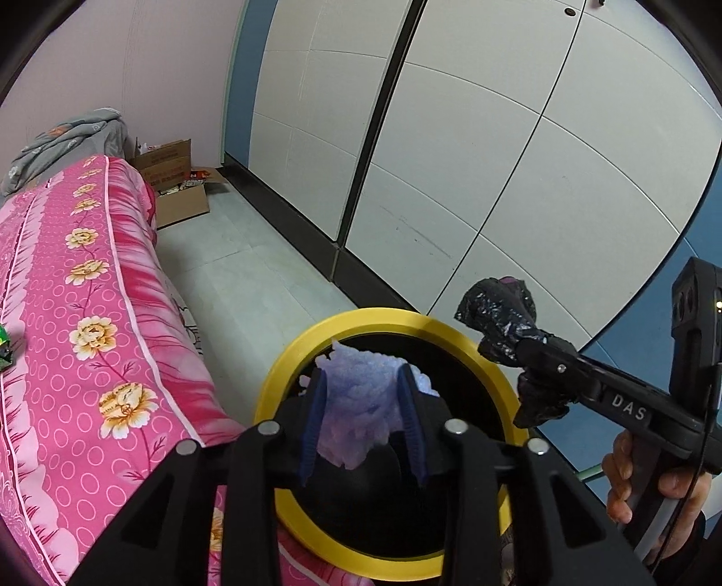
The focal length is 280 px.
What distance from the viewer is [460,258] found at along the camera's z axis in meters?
0.643

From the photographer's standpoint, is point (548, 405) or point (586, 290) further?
point (586, 290)

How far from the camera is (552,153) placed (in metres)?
0.380

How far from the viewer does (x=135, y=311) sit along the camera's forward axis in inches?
7.70

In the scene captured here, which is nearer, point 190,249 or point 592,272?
point 592,272

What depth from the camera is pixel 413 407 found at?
0.088 meters

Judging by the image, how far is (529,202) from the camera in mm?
462

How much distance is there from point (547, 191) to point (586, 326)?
30.1 cm

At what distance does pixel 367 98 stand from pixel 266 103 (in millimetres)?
593

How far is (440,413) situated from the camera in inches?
3.37

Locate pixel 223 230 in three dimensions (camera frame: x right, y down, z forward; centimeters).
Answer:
(-64.4, -36.0, 114.7)

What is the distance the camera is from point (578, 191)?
0.374m

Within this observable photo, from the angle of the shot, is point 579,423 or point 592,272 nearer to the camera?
point 592,272

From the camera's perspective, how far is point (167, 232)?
3.404 ft

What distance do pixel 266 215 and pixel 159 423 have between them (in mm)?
1266

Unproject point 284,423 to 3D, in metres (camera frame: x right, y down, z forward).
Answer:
(-0.024, 0.037, 0.081)

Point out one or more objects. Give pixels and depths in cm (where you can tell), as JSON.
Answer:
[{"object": "black bag", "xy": [496, 312], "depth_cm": 18.3}, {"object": "yellow-rimmed bin", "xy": [288, 374], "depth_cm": 22.4}, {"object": "tiled floor", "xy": [252, 271], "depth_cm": 103.2}, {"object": "pink flowered cover", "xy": [90, 314]}, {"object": "crumpled lilac foam wad", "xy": [361, 414], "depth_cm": 12.4}]

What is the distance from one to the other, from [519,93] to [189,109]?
153.5 centimetres
